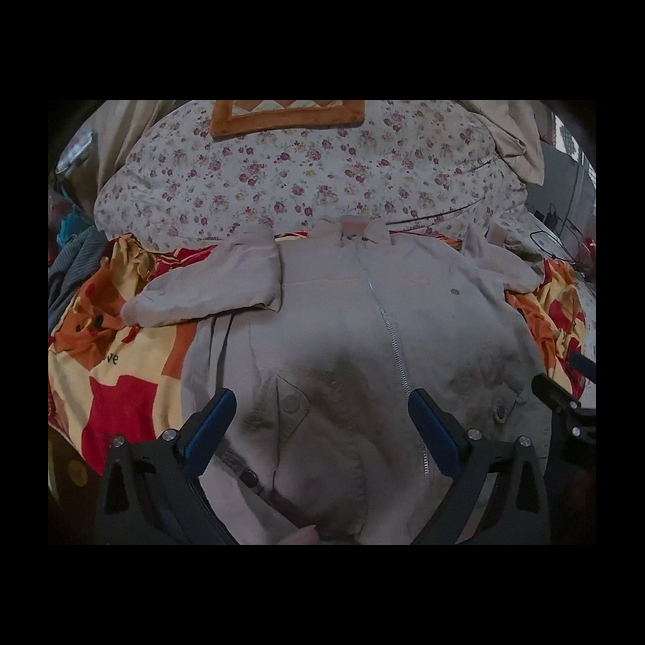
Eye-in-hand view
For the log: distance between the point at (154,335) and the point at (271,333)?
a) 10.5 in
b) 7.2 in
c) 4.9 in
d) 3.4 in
b
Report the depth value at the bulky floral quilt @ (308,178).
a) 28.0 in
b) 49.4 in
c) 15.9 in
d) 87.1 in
c
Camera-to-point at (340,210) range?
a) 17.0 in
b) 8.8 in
a
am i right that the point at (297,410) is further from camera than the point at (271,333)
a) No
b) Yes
a
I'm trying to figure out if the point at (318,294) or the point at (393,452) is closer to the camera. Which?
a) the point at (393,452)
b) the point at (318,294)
a
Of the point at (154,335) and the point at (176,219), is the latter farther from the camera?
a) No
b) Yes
b
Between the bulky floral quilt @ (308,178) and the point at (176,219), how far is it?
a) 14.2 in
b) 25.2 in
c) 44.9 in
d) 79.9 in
a
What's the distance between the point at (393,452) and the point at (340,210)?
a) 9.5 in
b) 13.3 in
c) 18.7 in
c
